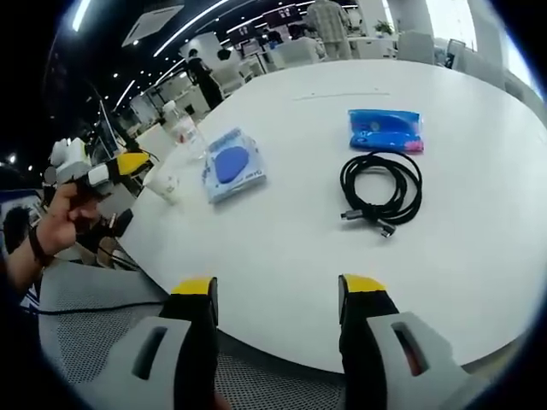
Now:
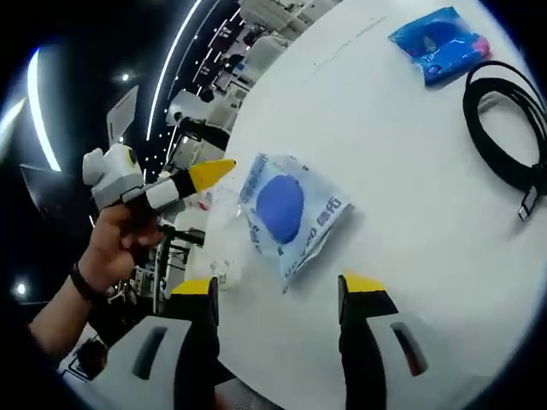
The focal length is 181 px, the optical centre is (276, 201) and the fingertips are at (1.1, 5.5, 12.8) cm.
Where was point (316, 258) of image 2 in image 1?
[234, 194]
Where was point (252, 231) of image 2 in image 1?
[205, 170]
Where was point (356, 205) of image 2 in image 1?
[269, 178]
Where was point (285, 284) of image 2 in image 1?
[211, 201]
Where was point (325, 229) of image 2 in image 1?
[246, 181]
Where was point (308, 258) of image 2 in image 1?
[230, 192]
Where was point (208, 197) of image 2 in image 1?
[189, 135]
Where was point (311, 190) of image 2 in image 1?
[252, 163]
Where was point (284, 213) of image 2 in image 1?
[230, 167]
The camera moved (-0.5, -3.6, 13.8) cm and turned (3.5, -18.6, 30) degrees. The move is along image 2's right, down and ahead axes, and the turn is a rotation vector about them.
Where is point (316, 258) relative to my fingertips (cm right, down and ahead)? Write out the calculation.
Match in image 1: (234, 194)
Lens distortion: small
Without the rotation = (234, 194) rotated by (-3.5, 18.6, -30) degrees = (296, 211)
Disparity in y = 211 - 258 = -47 px
Pixels from centre = 211 - 201 = 10 px
Depth = (focal length * move down - pixels from centre * move ahead) / disparity = (181 * (-3.6) - 10 * 13.8) / (-47) = (-651.6 - 138) / (-47) = -789.6 / (-47) = 16.8 cm
Right of the camera: about 3.9 cm
Down from the camera: about 5.6 cm
Offset = (right, down, depth) - fingertips = (3.9, 5.6, 16.8) - (1.1, 5.5, 12.8) = (2.8, 0.1, 4.0) cm
Would the fingertips close on that exact spot? no
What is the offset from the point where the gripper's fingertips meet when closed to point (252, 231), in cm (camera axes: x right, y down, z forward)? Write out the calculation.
Match in image 1: (205, 170)
Lens distortion: small
Without the rotation = (205, 170) rotated by (-3.5, 18.6, -30) degrees = (262, 205)
Disparity in y = 205 - 231 = -26 px
Pixels from centre = 205 - 201 = 4 px
Depth = (focal length * move down - pixels from centre * move ahead) / disparity = (181 * (-3.6) - 4 * 13.8) / (-26) = (-651.6 - 55.2) / (-26) = -706.8 / (-26) = 27.2 cm
Right of the camera = (x - centre x) * depth / focal length = (252 - 276) * 27.2 / 181 = -3.6 cm
Down from the camera = (y - centre y) * depth / focal length = (231 - 201) * 27.2 / 181 = 4.5 cm
Offset = (right, down, depth) - fingertips = (-3.6, 4.5, 27.2) - (1.1, 5.5, 12.8) = (-4.7, -1.0, 14.4) cm
Would the fingertips close on that exact spot? no
